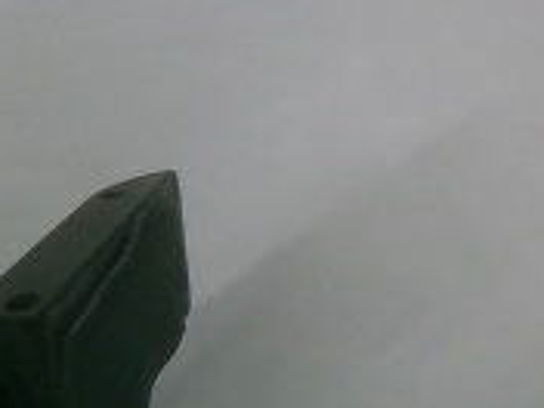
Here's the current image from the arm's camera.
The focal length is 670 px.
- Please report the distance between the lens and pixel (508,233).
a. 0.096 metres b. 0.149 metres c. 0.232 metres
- b.
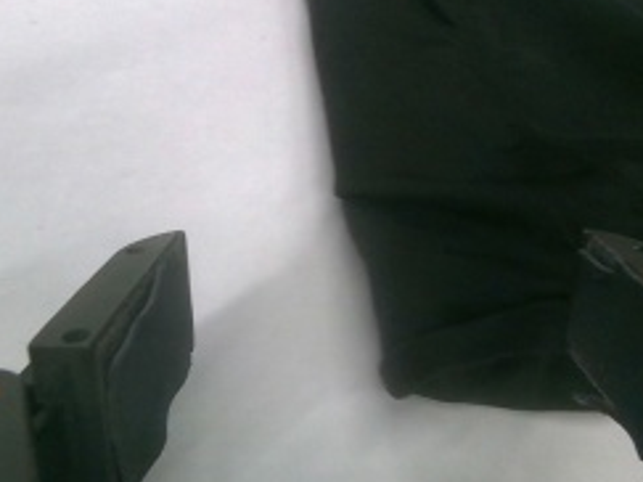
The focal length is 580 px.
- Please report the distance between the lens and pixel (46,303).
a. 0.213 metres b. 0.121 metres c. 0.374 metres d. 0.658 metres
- b.
